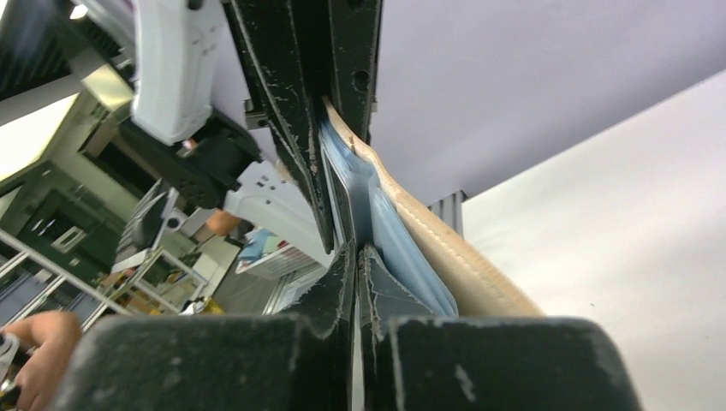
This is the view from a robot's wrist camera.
Q: From the camera's viewpoint, is the point at [42, 87] closer in than the point at [223, 145]?
1) Yes
2) No
A: 2
Q: Which one is closer to the lens, the point at [443, 218] or the point at [187, 98], in this image?
1) the point at [187, 98]
2) the point at [443, 218]
A: 1
Q: which is deeper the point at [339, 72] or the point at [353, 169]
1) the point at [353, 169]
2) the point at [339, 72]
A: 2
Q: In this picture, how far from the camera is the point at [252, 35]?
1) 4.6cm
2) 14.7cm
3) 26.3cm
4) 8.2cm
A: 2
Q: How far is it from the point at [42, 87] over to the point at [353, 169]?
1) 341.3cm
2) 499.0cm
3) 233.4cm
4) 729.5cm
A: 2
